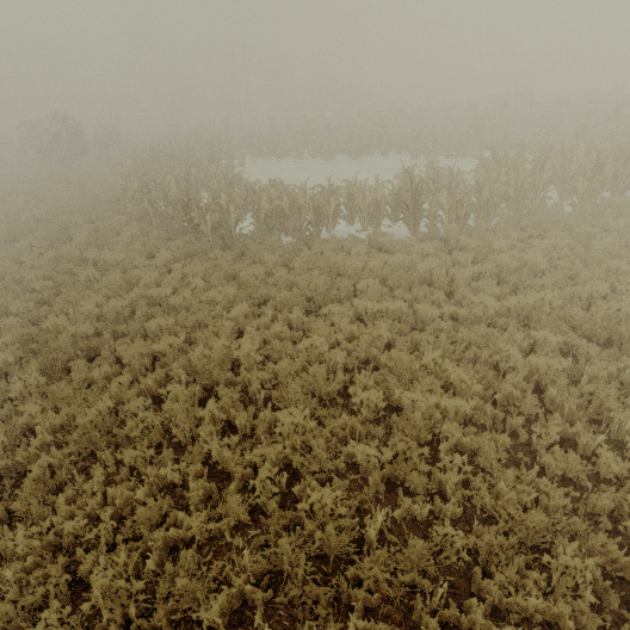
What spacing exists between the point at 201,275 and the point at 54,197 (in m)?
15.9

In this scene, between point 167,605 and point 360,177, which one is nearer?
point 167,605

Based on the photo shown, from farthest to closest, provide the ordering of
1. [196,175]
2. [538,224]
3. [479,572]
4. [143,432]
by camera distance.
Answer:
1. [196,175]
2. [538,224]
3. [143,432]
4. [479,572]

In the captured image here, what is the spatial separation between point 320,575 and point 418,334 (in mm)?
4755

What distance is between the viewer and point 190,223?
12.7 metres

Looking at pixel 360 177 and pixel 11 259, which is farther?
pixel 360 177

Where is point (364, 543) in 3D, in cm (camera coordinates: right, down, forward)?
(60, 277, 477)

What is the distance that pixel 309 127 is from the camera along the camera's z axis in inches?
1055

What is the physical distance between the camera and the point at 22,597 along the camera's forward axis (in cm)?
446

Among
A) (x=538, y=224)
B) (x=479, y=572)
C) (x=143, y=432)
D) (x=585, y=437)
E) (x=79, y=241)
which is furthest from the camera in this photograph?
(x=79, y=241)

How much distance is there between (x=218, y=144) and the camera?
1012 inches

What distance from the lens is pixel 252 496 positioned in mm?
5087

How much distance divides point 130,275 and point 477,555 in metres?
9.70

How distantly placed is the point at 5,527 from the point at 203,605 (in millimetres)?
2984

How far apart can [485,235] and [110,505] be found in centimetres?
1067

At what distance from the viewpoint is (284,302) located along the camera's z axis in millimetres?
9266

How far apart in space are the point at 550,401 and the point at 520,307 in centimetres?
244

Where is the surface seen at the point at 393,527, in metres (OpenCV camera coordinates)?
(0.97, 2.65, 4.90)

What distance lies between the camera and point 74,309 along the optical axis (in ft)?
31.8

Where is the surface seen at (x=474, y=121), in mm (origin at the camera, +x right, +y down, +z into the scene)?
(9188, -11242, 21945)

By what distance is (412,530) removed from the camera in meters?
4.86

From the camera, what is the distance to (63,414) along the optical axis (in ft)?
21.2

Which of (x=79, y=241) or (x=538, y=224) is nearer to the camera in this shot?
(x=538, y=224)
